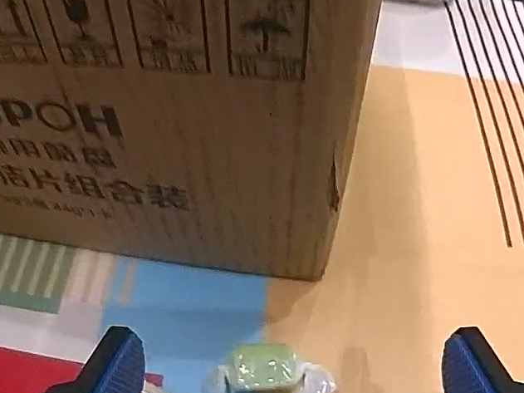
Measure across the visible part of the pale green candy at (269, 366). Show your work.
Real size ~ 2.5 cm
Endpoints: (229, 369), (300, 364)
Size in pixels = sqrt((300 - 229)**2 + (369 - 364)**2) = 71 px
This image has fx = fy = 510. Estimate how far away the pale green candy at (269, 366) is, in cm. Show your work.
Distance = focal length * real size / size in pixels = 510 * 2.5 / 71 = 18.0 cm
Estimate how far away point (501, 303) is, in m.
0.199
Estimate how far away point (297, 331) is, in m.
0.190
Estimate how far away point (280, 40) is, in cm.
10.3
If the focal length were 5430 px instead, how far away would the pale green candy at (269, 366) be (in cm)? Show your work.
Distance = focal length * real size / size in pixels = 5430 * 2.5 / 71 = 191.2 cm
